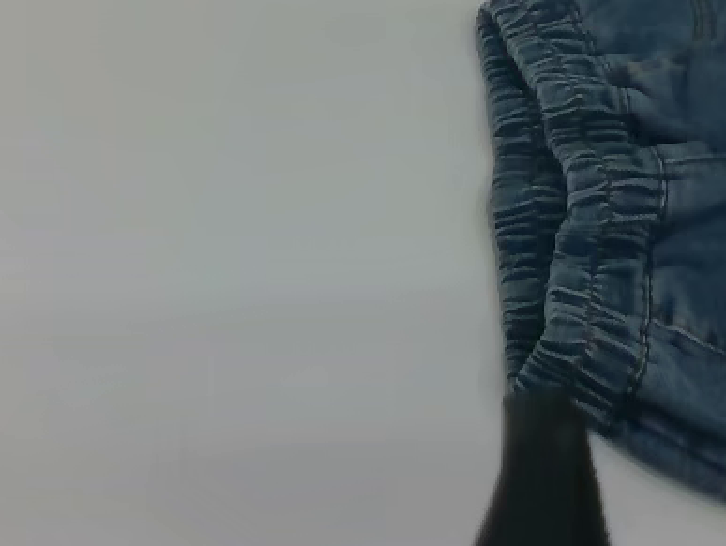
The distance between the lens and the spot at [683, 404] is 441 mm.
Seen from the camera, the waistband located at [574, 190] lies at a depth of 496 mm.
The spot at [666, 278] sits 478 mm from the camera.
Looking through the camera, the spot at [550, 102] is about 531 mm away.
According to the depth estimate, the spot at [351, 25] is 584 mm from the camera.
